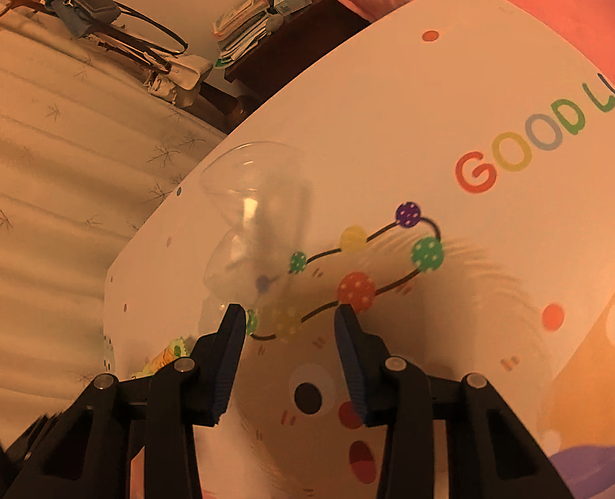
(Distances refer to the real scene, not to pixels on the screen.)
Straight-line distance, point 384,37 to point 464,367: 8.1 inches.
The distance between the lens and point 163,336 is 9.0 inches.
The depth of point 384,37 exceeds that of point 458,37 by 1.4 inches.
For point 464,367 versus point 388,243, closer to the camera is point 464,367.
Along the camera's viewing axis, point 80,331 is 14.2 inches out.
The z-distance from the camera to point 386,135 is 5.3 inches.
